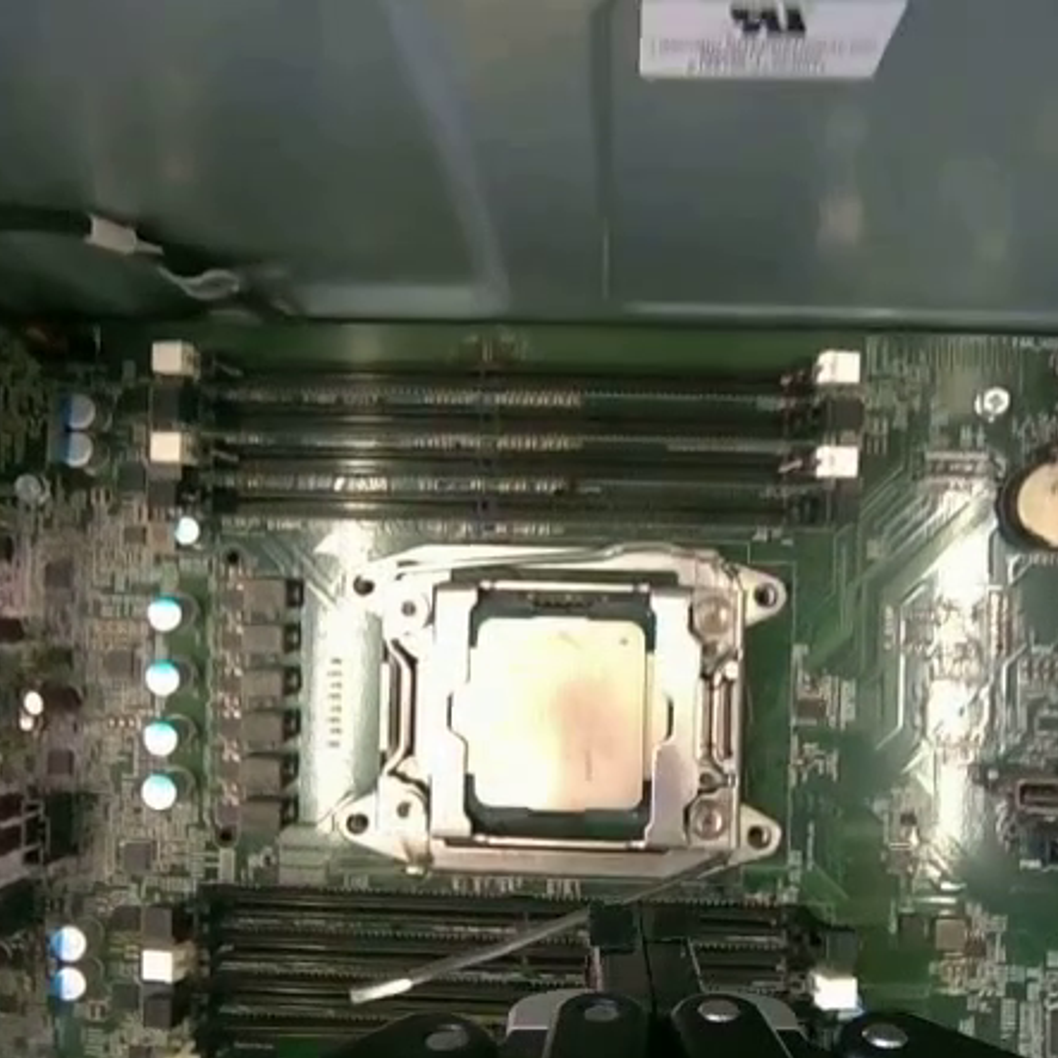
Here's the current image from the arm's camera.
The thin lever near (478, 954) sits 218 millimeters from the camera.
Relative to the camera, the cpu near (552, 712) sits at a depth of 214 millimeters.
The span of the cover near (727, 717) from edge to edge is 100 millimeters.
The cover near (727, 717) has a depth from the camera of 214 millimeters.
